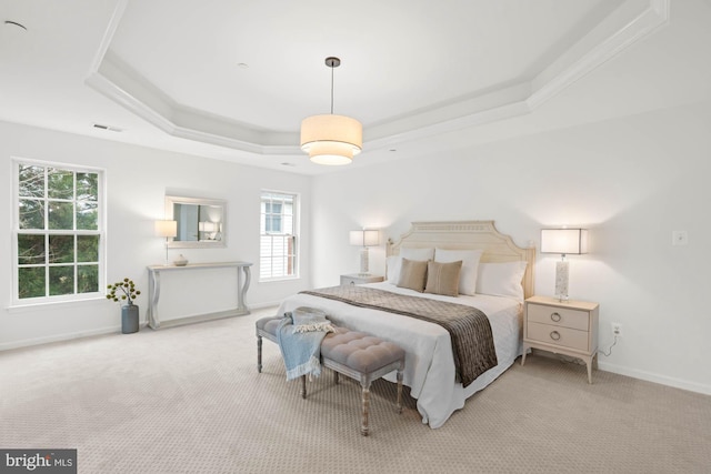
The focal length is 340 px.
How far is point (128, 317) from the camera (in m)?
4.352
